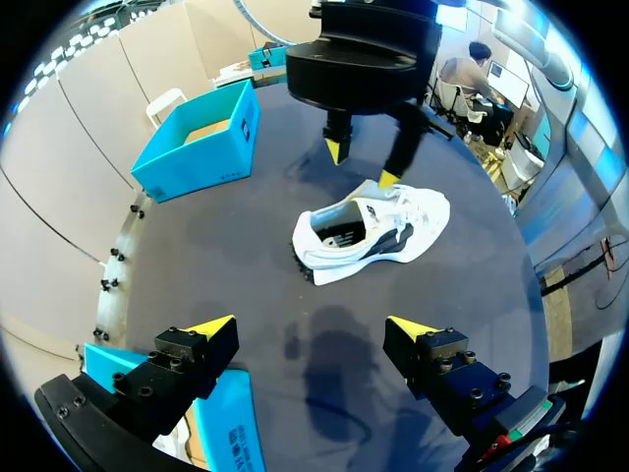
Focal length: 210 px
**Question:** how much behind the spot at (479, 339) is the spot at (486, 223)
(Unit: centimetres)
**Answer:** ~9.9 cm

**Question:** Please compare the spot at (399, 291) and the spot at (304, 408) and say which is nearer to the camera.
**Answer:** the spot at (304, 408)

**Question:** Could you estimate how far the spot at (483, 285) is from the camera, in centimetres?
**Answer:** ~28.8 cm

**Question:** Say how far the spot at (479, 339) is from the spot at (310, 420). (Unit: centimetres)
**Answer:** ~31.1 cm

